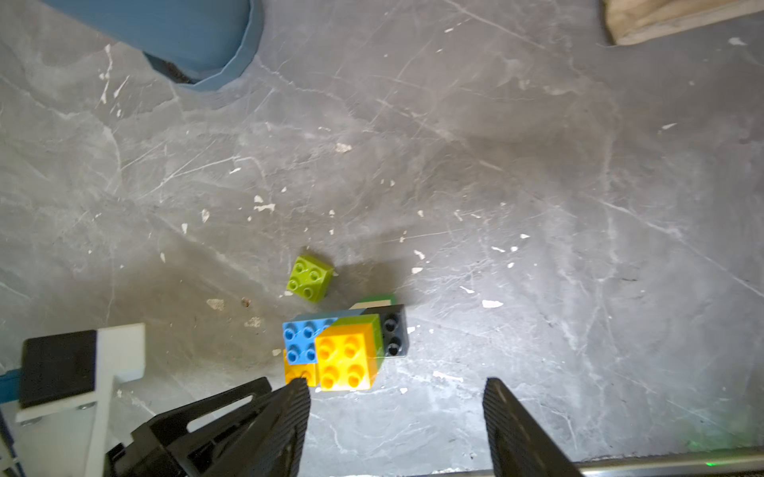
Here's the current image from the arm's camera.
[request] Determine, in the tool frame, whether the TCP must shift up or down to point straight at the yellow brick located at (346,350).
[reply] down
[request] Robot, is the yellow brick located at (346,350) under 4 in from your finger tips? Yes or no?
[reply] yes
